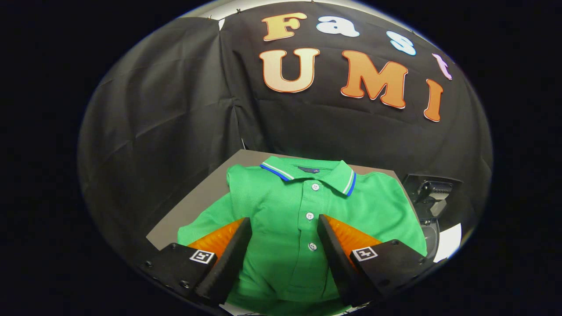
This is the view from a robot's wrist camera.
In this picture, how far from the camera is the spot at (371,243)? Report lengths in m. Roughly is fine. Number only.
0.08

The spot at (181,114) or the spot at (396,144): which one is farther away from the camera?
spot at (396,144)

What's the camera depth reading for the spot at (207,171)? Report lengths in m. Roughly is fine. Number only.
0.81

